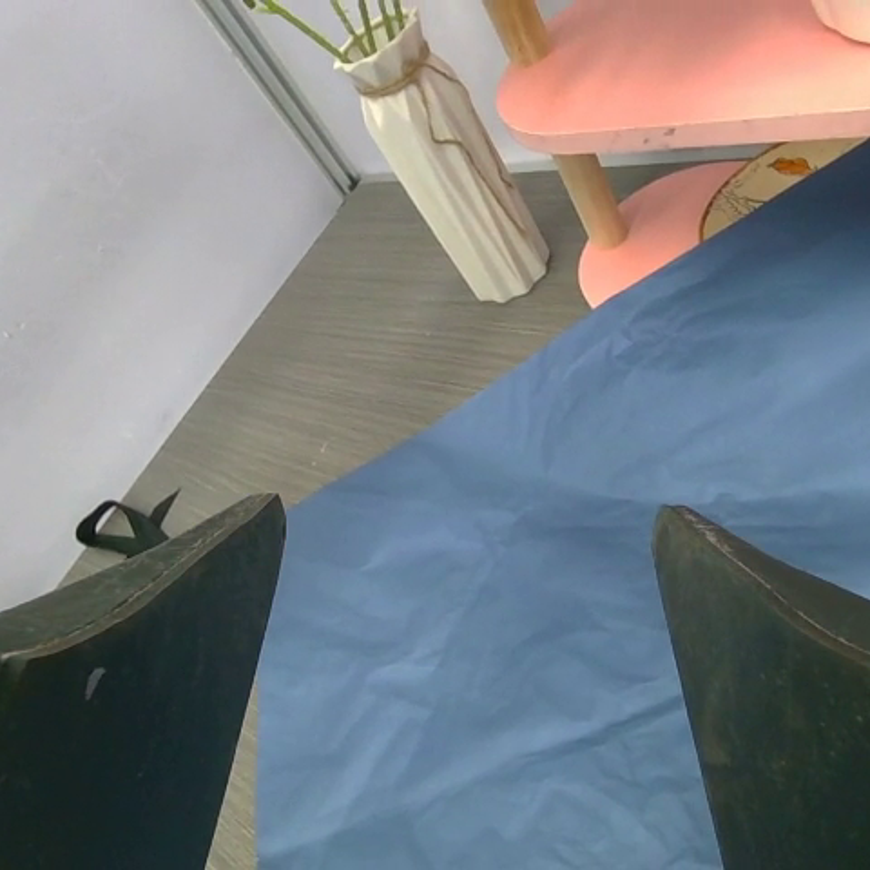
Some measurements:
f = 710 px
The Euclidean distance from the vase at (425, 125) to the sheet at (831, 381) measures 330 mm.
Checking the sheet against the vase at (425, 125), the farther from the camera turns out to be the vase.
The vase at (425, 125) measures 78 mm across.
